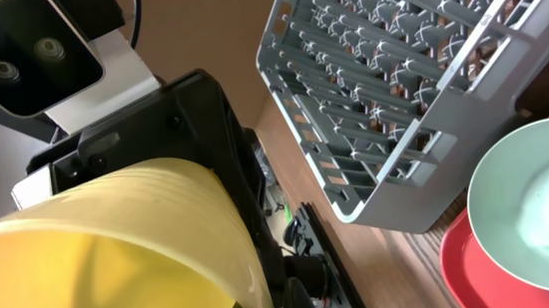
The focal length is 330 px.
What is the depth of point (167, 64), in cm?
75.8
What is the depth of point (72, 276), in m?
0.104
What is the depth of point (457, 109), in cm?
26.4
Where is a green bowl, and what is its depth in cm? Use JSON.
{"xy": [532, 199], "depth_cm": 26.8}
